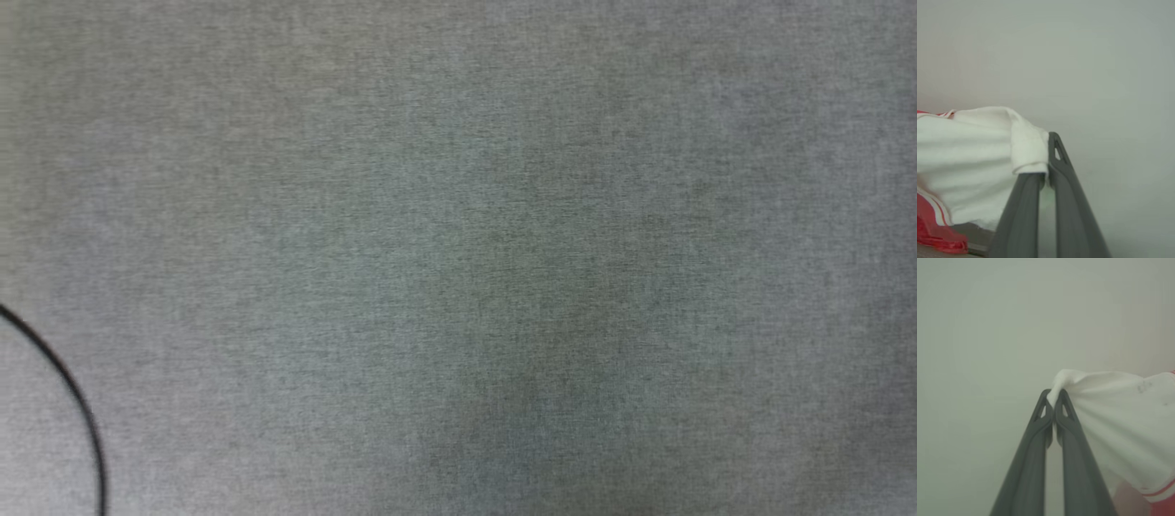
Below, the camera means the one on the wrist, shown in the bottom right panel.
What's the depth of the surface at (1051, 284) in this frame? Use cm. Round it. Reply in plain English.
From the lens, the surface at (1051, 284) is about 25 centimeters away.
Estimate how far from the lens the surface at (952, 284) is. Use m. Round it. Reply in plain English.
Relative to the camera, the surface at (952, 284) sits at a depth of 0.26 meters.
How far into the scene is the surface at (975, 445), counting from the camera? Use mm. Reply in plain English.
The estimated depth of the surface at (975, 445) from the camera is 333 millimeters.
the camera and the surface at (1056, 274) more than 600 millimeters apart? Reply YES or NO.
NO
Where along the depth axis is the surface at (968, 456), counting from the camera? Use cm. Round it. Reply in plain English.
Seen from the camera, the surface at (968, 456) lies at a depth of 34 centimeters.
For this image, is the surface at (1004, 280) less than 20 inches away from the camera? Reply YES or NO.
YES
